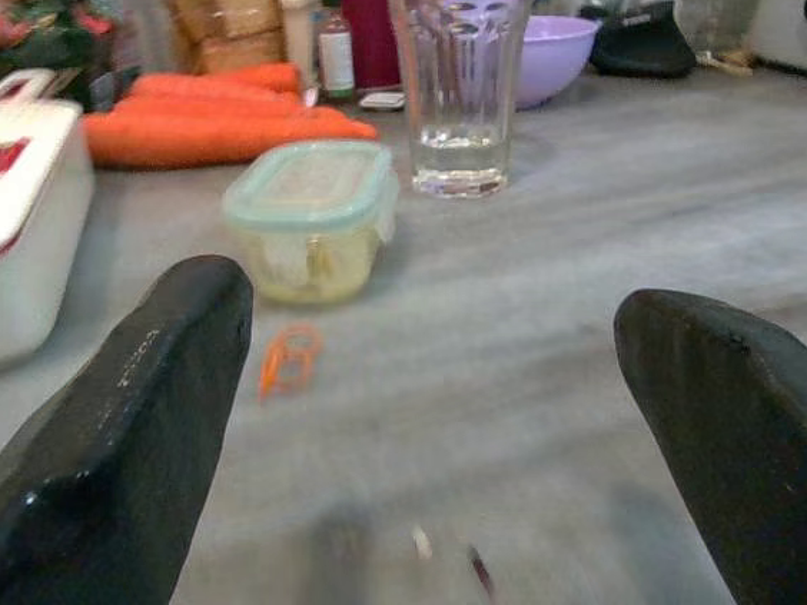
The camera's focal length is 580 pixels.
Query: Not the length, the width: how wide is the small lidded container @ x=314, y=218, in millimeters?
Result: 70
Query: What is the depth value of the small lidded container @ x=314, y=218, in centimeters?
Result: 21.9
